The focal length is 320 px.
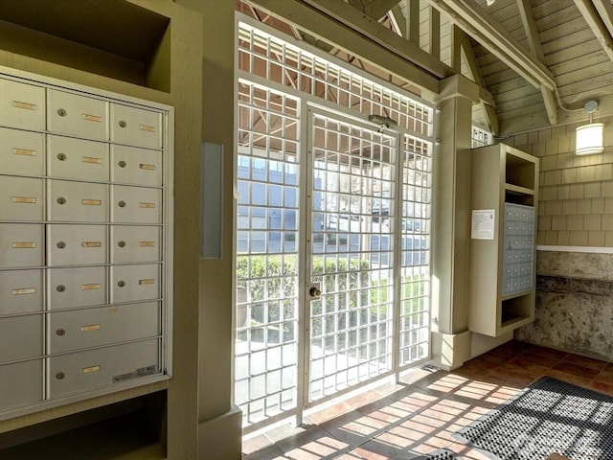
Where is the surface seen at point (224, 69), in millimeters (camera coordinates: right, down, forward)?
(-435, -852, 1695)

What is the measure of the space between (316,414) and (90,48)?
8.28 feet

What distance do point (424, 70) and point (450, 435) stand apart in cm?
292

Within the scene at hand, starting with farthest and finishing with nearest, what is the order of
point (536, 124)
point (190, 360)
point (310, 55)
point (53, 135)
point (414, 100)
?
point (536, 124) → point (414, 100) → point (310, 55) → point (190, 360) → point (53, 135)

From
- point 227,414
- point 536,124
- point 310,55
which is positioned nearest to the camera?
point 227,414

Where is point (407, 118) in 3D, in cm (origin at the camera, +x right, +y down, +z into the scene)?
(93, -103, 295)

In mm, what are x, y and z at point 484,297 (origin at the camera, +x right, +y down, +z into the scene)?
(1705, 648, 3062)

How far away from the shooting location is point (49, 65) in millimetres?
994

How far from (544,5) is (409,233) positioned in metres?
2.72

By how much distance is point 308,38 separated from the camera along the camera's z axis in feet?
7.79

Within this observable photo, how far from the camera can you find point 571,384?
2764mm

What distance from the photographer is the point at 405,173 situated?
2.91 meters

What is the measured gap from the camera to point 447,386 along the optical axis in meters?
2.73

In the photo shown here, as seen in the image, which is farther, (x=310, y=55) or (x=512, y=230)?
(x=512, y=230)

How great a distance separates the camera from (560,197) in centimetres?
355

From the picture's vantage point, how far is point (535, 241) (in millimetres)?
3615

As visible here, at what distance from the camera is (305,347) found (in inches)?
87.3

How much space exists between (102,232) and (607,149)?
4.37m

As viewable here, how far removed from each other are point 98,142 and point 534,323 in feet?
15.0

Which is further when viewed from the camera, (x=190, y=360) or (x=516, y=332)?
(x=516, y=332)

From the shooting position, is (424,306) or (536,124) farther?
(536,124)

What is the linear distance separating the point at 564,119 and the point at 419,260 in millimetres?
2350

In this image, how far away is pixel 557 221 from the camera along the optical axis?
358cm
